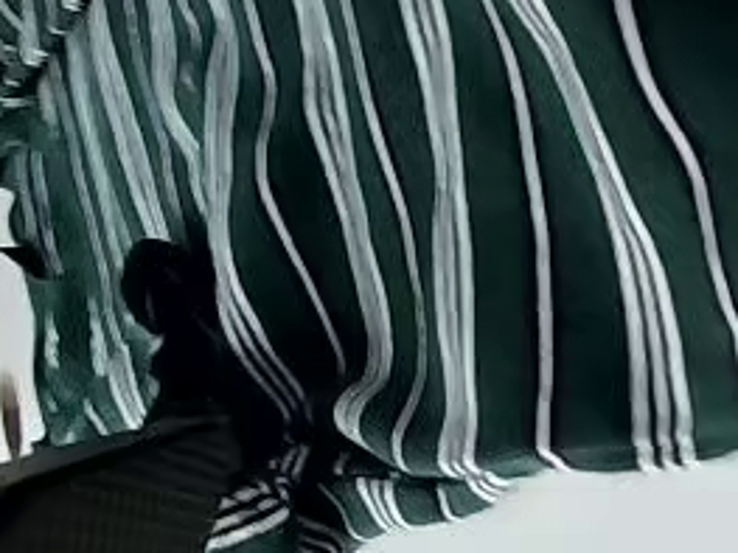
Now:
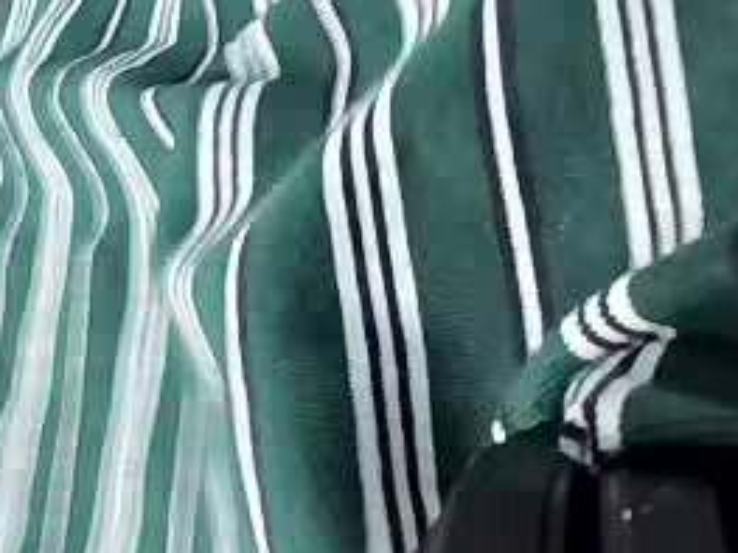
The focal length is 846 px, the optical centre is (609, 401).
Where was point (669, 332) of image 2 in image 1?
moved
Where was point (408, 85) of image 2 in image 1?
out of view
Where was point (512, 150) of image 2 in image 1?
out of view
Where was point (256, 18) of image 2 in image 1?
out of view
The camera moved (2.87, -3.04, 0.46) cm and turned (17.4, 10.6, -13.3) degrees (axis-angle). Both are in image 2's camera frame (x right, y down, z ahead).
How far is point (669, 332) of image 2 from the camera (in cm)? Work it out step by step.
Same point in image 1: it moved, so can't triangulate
Estimated depth ≈ 9.2 cm
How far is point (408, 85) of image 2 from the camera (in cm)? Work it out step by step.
Same point in image 1: out of view, so can't triangulate
Estimated depth ≈ 12.6 cm
